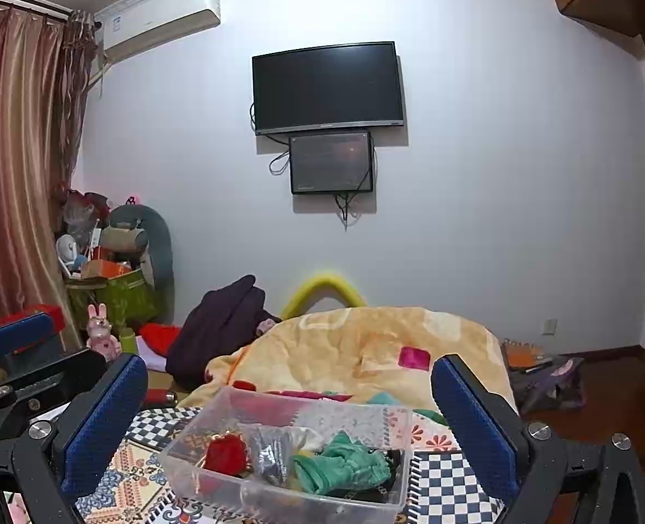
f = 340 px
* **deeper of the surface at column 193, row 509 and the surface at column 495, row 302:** the surface at column 495, row 302
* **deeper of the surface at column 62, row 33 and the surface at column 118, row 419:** the surface at column 62, row 33
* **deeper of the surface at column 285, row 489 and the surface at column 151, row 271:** the surface at column 151, row 271
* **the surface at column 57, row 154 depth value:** 5.3 feet
